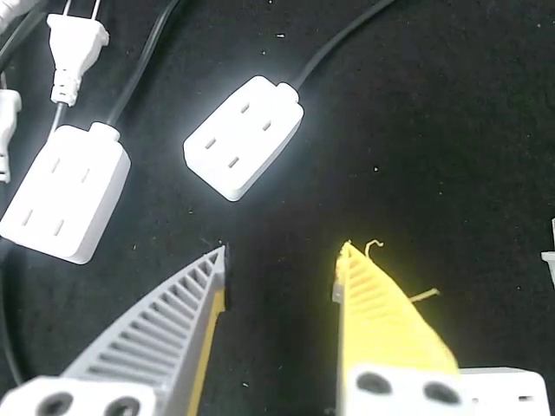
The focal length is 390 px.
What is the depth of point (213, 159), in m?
0.156
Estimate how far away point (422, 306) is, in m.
0.167
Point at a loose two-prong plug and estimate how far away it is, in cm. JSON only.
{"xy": [74, 44], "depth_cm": 17.5}
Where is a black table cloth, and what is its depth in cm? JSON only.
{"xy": [451, 130], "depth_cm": 19.3}
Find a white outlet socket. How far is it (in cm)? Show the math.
Position in the image: (244, 133)
Opposite edges: (203, 180), (287, 84)
Apparent size = sqrt((287 - 203)^2 + (180 - 84)^2) = 128 px
Real size ≈ 5.6 cm
Distance = focal length * real size / apparent size = 390 * 5.6 / 128 = 17.1 cm
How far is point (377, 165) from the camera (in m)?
0.185
